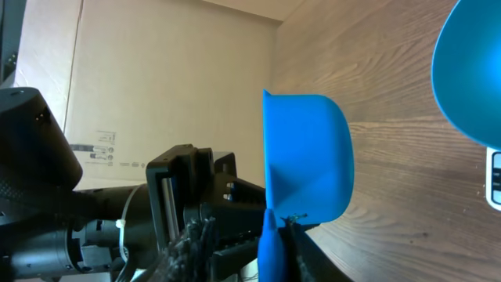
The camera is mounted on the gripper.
[request] If the gripper were to line up with the blue scoop at [304, 157], would it shift left or right?
[reply] right
[request] Tell me the along-axis distance from the gripper's tips to the blue scoop at [304, 157]. Roughly is fine.
[reply] 4cm
[request] Quick one: in the hand's frame, is the blue scoop at [304, 157] up or down from the tool line, and how far? Roughly is fine.
[reply] 1cm up
